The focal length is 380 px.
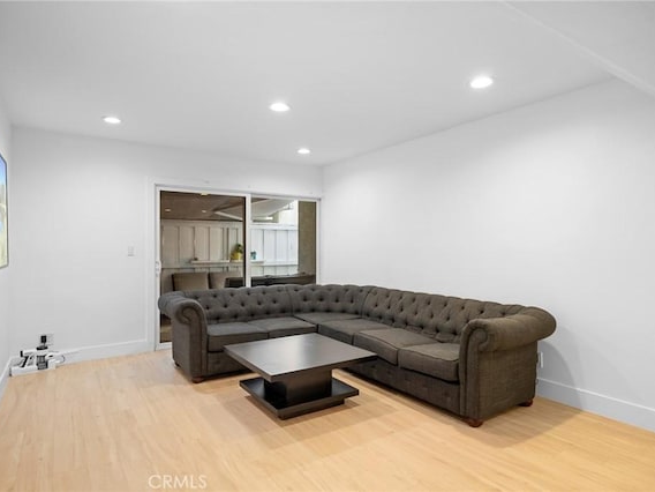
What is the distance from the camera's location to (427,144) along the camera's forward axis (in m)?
4.40

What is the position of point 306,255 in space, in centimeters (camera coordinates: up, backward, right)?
(-16, -620, -35)

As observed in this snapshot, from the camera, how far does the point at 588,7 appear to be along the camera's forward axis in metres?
1.68

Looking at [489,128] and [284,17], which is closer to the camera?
[284,17]

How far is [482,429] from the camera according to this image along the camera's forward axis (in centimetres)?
274

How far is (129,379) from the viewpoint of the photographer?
12.0ft

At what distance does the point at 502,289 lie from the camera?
3.63 metres

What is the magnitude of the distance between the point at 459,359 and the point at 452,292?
4.55 feet

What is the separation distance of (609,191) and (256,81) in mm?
2802

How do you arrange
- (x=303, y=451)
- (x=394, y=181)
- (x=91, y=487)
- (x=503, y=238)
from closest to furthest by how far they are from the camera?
(x=91, y=487) < (x=303, y=451) < (x=503, y=238) < (x=394, y=181)

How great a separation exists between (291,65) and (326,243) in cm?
358

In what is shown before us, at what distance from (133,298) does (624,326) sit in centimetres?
485

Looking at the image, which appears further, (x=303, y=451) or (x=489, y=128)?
(x=489, y=128)

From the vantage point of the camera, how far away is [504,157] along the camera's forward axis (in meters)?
3.62

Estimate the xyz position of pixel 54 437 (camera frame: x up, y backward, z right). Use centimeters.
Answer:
(-129, -256, -184)

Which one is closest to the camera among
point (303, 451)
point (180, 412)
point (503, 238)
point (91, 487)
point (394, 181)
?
point (91, 487)

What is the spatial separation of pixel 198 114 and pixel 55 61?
1214 millimetres

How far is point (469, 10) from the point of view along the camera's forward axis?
2031mm

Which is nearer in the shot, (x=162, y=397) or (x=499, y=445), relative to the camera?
(x=499, y=445)

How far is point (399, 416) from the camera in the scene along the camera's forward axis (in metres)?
2.92

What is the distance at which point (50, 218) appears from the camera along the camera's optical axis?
412 cm

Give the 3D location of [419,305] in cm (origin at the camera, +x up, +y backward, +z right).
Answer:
(-61, -398, 95)

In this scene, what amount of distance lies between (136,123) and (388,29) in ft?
9.17
